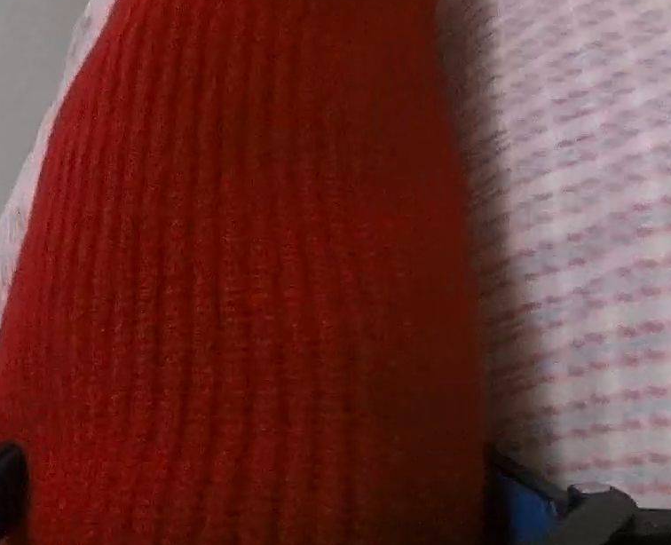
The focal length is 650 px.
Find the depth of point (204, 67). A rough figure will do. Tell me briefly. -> Point (204, 67) sits about 0.14 m away.
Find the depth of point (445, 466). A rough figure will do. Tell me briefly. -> Point (445, 466) sits about 0.11 m away.
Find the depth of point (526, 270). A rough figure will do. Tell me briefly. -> Point (526, 270) sits about 0.14 m away.
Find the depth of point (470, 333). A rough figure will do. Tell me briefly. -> Point (470, 333) sits about 0.13 m away.
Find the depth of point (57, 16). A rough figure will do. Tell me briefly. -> Point (57, 16) sits about 2.03 m away.
